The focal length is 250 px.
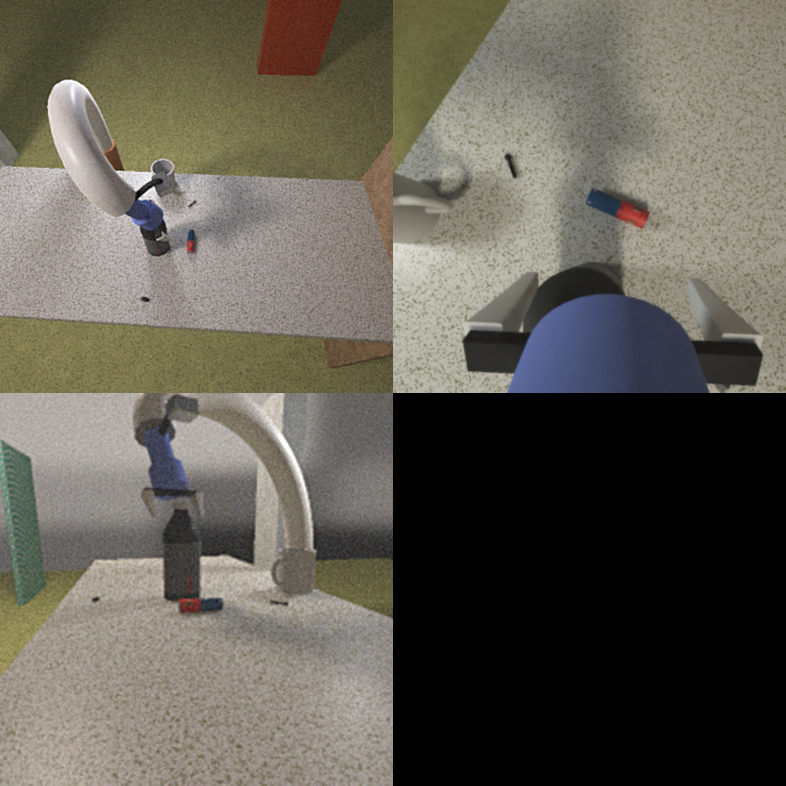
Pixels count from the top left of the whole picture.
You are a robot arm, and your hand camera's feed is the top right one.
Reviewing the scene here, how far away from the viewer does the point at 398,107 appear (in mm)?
1070

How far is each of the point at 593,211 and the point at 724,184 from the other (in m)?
0.159

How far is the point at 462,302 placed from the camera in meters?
0.289

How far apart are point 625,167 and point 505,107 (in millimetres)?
175

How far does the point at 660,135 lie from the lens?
31.1 centimetres

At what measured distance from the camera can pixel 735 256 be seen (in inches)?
10.71

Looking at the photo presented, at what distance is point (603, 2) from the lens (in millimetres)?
362

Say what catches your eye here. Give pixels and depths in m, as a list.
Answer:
- battery (617,208): 0.275 m
- bolt (510,165): 0.313 m

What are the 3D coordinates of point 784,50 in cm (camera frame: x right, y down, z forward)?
(26.2, -19.4, 32.1)

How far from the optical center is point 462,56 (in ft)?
3.609

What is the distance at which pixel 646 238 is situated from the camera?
11.24 inches

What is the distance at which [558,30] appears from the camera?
35.7 cm

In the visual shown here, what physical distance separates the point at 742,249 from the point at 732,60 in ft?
0.810

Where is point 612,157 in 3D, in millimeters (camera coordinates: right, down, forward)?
(30, -48, 310)

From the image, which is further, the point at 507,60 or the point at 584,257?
the point at 507,60

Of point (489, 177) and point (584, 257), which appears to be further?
point (489, 177)

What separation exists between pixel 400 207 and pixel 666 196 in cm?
27.3
